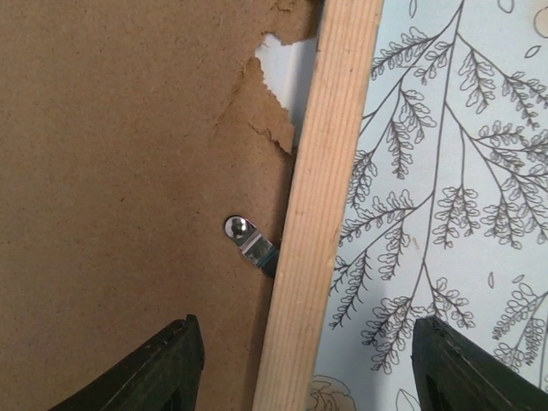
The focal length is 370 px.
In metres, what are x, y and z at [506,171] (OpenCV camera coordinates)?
(0.069, -0.010, 0.105)

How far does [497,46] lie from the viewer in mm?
103

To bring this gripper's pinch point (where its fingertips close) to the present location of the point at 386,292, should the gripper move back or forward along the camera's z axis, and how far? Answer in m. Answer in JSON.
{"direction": "forward", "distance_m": 0.017}

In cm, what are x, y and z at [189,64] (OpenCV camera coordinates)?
(-2.5, -4.3, 11.4)

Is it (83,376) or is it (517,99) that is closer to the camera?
(517,99)

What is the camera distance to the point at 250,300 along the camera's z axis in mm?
117

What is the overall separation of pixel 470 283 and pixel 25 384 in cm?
14.9

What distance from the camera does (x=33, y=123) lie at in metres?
0.122

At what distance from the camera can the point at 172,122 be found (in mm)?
116

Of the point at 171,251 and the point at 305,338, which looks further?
the point at 171,251

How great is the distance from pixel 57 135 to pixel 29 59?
0.083ft

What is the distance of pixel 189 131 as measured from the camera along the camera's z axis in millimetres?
115

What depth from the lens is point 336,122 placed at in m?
0.091

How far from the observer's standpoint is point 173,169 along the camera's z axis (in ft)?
0.382

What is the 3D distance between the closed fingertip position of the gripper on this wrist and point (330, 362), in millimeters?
28

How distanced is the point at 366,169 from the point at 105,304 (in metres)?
0.093

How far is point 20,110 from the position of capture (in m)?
0.122

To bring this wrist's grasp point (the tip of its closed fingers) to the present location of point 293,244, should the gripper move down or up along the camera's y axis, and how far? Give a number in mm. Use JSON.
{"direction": "up", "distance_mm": 24}

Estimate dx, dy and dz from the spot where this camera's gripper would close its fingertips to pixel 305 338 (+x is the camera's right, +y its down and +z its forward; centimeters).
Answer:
(0.0, 0.1, 0.2)

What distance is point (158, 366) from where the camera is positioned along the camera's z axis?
0.072 meters

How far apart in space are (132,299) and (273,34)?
9.3 centimetres

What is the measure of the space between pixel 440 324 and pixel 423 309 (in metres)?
0.030

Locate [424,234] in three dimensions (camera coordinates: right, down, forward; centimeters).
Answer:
(4.6, 0.9, 11.0)
